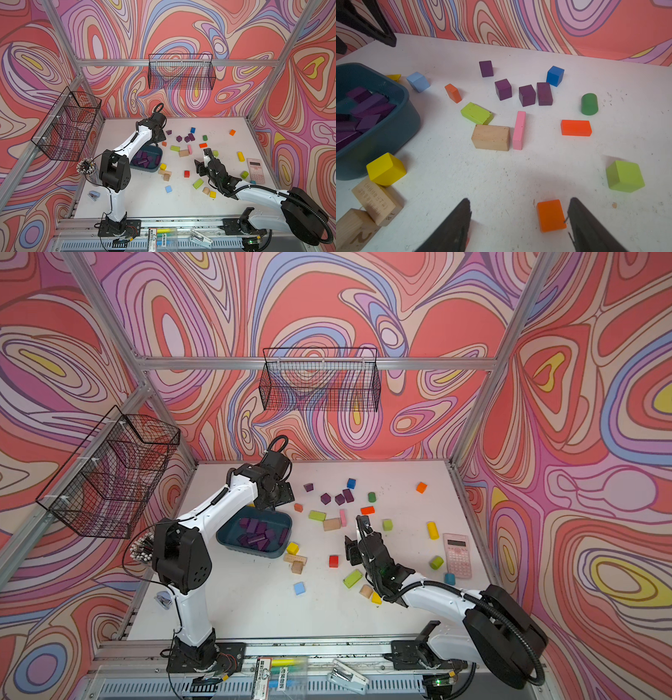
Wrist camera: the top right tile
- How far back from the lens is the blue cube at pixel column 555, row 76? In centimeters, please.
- 33.3 cm
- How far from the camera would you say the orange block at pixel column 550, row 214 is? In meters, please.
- 0.175 m
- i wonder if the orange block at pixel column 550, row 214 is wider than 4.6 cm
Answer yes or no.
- No
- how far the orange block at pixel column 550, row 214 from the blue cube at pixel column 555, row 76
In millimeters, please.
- 269 mm
